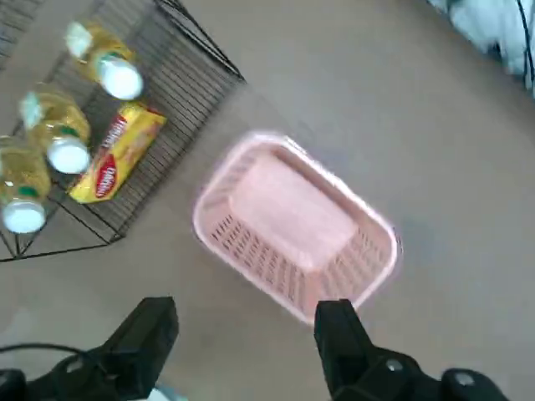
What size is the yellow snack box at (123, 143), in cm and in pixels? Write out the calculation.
True size ≈ 20.2 cm
Edge pixels: (85, 202), (147, 107)
Size in the image = √((147 - 85)² + (202 - 107)²) = 113 px
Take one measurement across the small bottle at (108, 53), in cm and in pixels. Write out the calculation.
True size ≈ 5.9 cm
Edge pixels: (90, 77), (119, 40)
Size in the image = √((119 - 90)² + (77 - 40)²) = 47 px
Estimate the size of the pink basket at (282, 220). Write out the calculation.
True size ≈ 28.5 cm
Edge pixels: (218, 168), (371, 293)
Size in the image = √((371 - 218)² + (293 - 168)²) = 198 px
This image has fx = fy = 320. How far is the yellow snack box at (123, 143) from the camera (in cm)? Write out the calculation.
Distance from the camera = focal length × true size / size in the image = 320 × 20.2 / 113 = 57.2 cm
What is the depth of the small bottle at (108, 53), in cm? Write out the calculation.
Distance from the camera = focal length × true size / size in the image = 320 × 5.9 / 47 = 40.2 cm
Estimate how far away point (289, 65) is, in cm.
59.4
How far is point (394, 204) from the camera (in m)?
0.622
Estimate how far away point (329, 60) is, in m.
0.589
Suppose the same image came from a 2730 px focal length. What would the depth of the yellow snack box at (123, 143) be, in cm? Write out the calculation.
Distance from the camera = focal length × true size / size in the image = 2730 × 20.2 / 113 = 488.0 cm
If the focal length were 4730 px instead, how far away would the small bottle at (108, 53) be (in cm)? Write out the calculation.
Distance from the camera = focal length × true size / size in the image = 4730 × 5.9 / 47 = 593.8 cm
